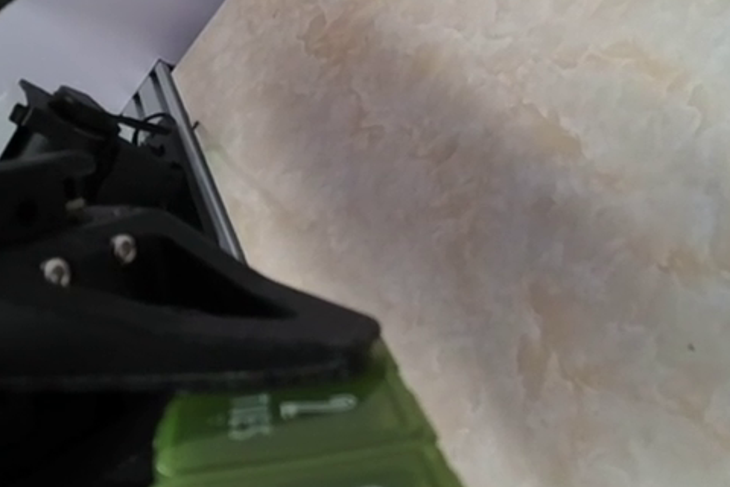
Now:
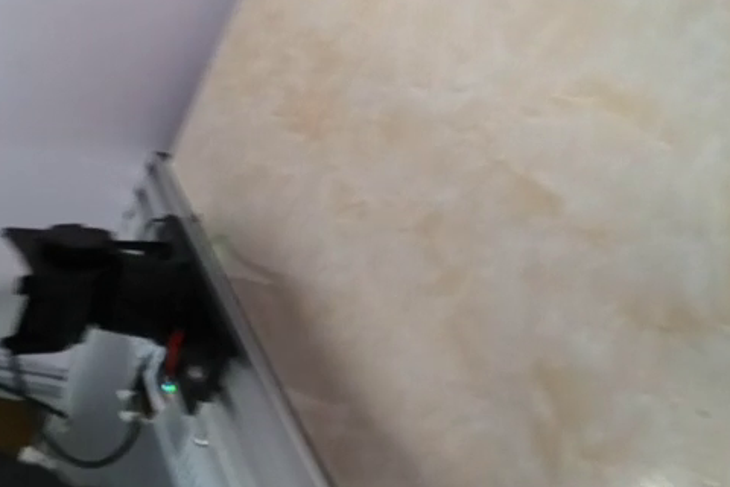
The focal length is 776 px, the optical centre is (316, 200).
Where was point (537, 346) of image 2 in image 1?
[536, 272]
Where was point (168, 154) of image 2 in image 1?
[175, 65]
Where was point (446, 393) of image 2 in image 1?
[434, 308]
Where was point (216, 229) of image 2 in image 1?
[213, 137]
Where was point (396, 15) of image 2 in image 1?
out of view
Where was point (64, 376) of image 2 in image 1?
hidden
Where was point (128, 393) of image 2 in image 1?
hidden
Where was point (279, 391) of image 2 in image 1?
hidden
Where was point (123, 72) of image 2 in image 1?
out of view
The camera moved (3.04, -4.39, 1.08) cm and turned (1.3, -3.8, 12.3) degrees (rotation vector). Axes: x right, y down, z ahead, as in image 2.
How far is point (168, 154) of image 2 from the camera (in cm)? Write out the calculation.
In image 1: (175, 65)
Lens distortion: small
With the camera's turn undone = (175, 65) rotated by (-1.3, 3.8, -12.3) degrees = (204, 111)
Disparity in y = 111 - 154 = -43 px
Pixels from centre = 111 - 200 = -89 px
Depth = (focal length * move down - pixels from centre * move ahead) / disparity = (776 * (-4.39) - (-89) * 1.08) / (-43) = (-3406.64 - (-96.12)) / (-43) = -3310.52 / (-43) = 77.0 cm
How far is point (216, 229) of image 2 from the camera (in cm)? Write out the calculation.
In image 1: (213, 137)
Lens distortion: small
With the camera's turn undone = (213, 137) rotated by (-1.3, 3.8, -12.3) degrees = (256, 173)
Disparity in y = 173 - 229 = -56 px
Pixels from centre = 173 - 200 = -27 px
Depth = (focal length * move down - pixels from centre * move ahead) / disparity = (776 * (-4.39) - (-27) * 1.08) / (-56) = (-3406.64 - (-29.16)) / (-56) = -3377.48 / (-56) = 60.3 cm
